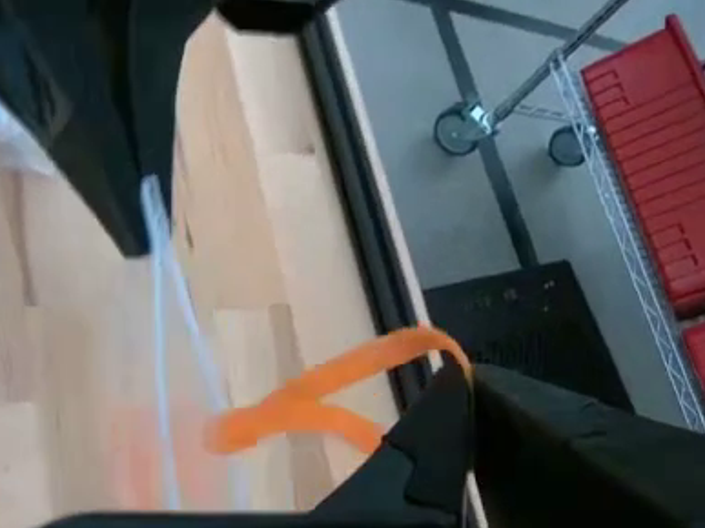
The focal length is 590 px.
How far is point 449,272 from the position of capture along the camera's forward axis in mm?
1342

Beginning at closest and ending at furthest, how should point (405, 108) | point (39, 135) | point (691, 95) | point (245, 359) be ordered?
point (39, 135), point (245, 359), point (691, 95), point (405, 108)

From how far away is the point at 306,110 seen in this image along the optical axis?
0.42 m

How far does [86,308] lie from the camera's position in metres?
0.30

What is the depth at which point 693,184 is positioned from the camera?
3.422 feet

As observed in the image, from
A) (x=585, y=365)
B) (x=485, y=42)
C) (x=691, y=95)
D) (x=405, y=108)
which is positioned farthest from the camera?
(x=485, y=42)

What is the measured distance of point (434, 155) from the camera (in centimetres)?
147.9

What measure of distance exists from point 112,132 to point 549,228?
1.53 m

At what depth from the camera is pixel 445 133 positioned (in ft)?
4.73

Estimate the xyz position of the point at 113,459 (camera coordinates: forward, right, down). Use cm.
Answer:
(27.6, -10.9, 9.0)

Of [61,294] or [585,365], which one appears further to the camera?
[585,365]

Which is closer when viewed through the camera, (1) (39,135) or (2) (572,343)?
(1) (39,135)

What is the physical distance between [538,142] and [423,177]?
48.4cm

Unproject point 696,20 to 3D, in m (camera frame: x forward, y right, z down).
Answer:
(1.293, 0.786, -0.556)

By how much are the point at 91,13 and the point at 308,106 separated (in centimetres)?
27.5

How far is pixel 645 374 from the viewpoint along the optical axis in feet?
4.55

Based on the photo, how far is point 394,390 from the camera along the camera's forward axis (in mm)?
354

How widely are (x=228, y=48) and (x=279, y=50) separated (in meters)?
0.04

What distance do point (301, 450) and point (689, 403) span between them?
0.91 m

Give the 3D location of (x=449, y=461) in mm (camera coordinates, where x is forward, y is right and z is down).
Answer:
(65, 11, 22)

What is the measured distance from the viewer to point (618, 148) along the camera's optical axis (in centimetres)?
113.9

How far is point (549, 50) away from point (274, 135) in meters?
1.83

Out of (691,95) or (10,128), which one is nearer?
(10,128)
